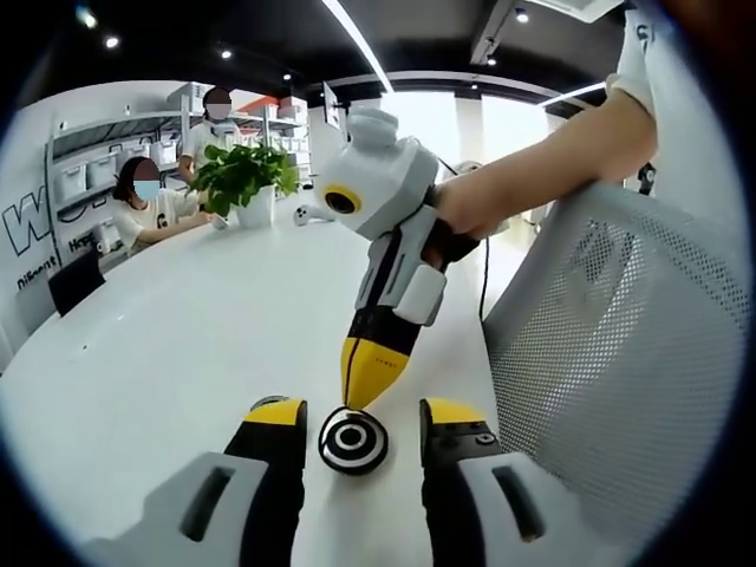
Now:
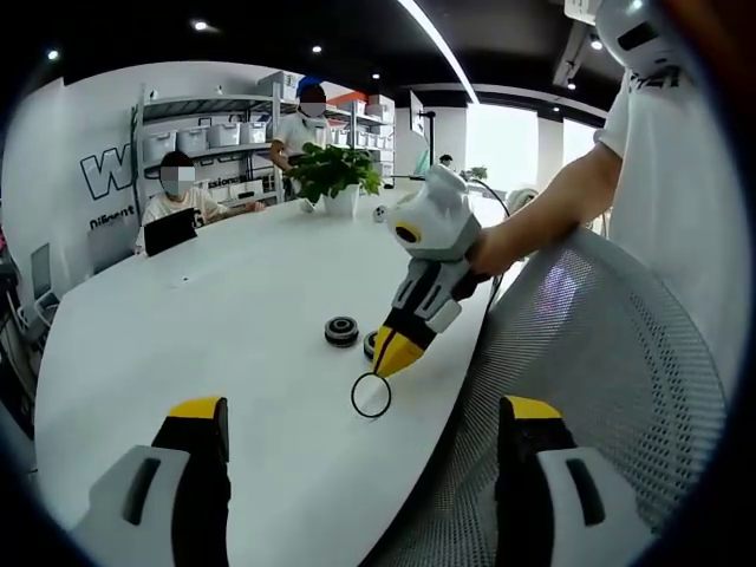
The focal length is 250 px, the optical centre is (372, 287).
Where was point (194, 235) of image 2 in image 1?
[102, 281]
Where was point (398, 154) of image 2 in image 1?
[314, 154]
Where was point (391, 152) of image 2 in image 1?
[307, 154]
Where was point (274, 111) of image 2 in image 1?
[183, 126]
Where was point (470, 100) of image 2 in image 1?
[385, 90]
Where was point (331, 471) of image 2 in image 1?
out of view
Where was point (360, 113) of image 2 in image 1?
[273, 118]
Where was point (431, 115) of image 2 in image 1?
[346, 105]
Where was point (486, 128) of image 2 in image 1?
[402, 115]
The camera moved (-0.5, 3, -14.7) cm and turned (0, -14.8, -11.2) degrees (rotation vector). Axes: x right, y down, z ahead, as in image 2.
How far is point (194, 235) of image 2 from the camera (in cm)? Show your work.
In image 1: (102, 281)
Lens distortion: too large to triangulate
Depth ~ 79.6 cm
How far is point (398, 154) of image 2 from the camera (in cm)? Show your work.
In image 1: (314, 154)
Lens distortion: too large to triangulate
Depth ~ 512.1 cm
